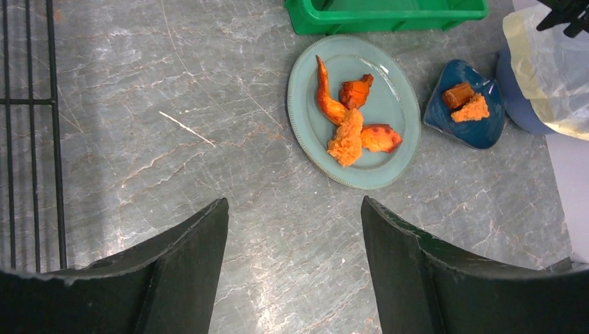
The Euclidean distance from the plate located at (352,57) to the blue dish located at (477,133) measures 10.5 inches.
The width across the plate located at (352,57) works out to 8.6 inches.
